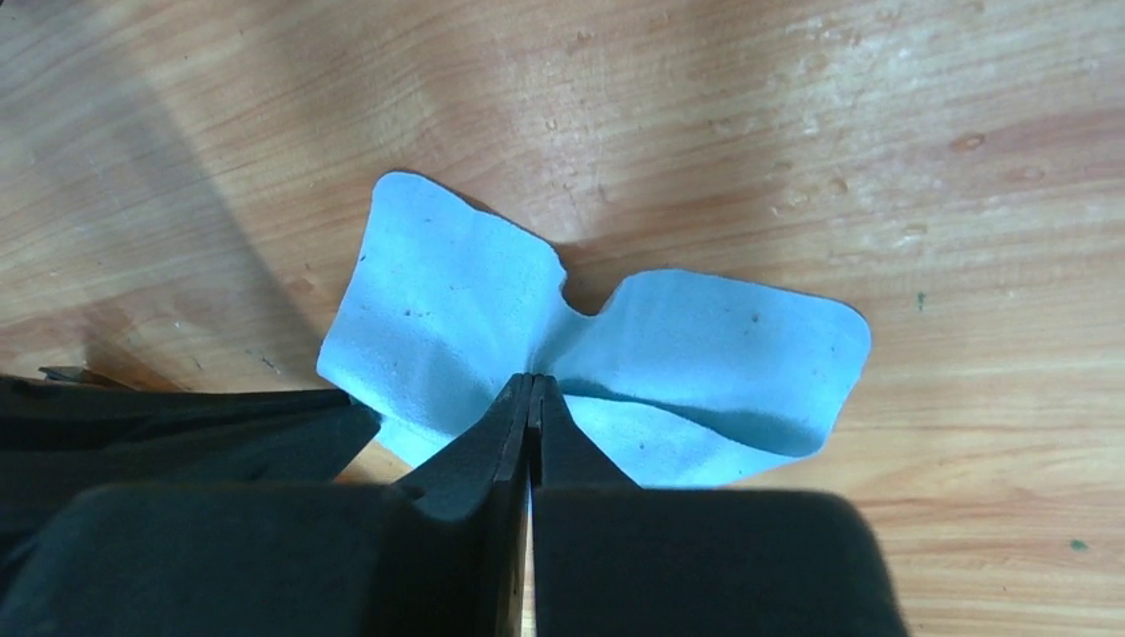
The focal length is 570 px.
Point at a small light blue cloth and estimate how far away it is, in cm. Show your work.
Pixel: (709, 370)
Edges: (343, 298), (822, 443)
Apparent span = sqrt((822 - 343)^2 + (443 - 298)^2) = 500 px
Real span ≈ 13.1 cm
Distance from the camera = focal length * real span / apparent span = 570 * 13.1 / 500 = 14.9 cm
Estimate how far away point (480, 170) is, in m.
0.130
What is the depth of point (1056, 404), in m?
0.120
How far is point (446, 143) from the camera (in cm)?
12.9
